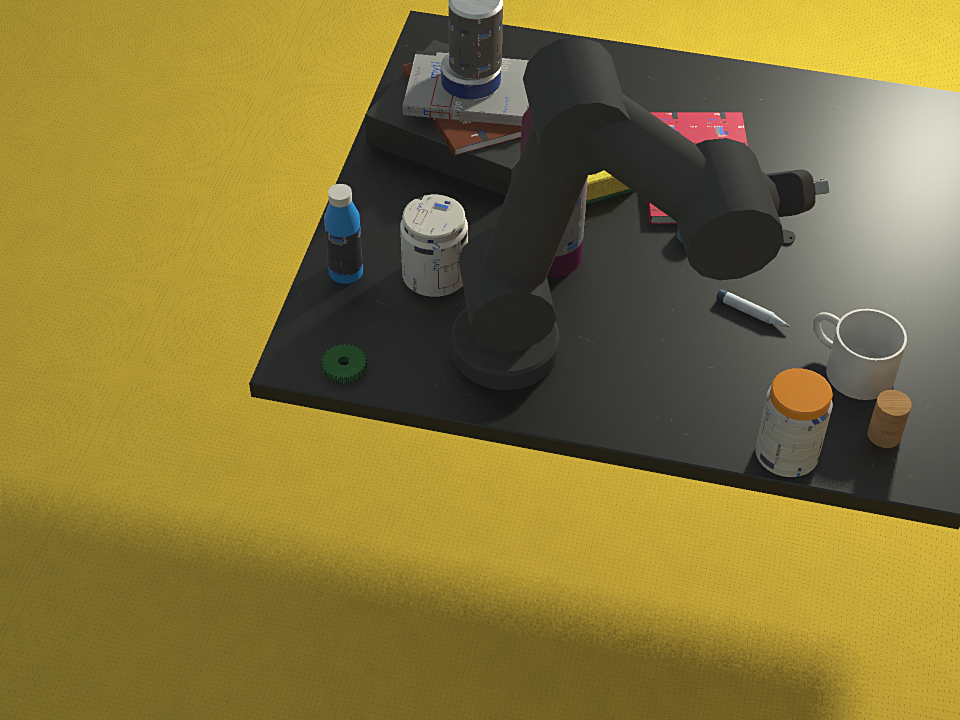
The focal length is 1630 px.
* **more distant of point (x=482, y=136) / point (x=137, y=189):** point (x=137, y=189)
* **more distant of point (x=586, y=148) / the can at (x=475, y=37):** the can at (x=475, y=37)
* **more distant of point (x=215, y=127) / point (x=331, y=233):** point (x=215, y=127)
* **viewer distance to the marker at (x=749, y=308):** 2.13m
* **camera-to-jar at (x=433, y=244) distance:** 2.08m
